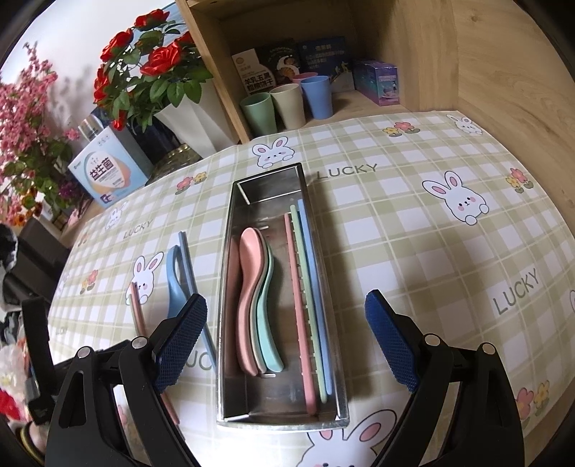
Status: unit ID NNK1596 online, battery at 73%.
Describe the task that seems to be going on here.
Spoons and chopsticks seem to be getting sorted into a divided metal container on the table.
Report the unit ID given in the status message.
The unit ID is NNK1596.
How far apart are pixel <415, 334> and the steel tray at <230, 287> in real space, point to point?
~16.4 centimetres
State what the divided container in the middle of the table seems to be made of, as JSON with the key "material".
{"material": "metal"}
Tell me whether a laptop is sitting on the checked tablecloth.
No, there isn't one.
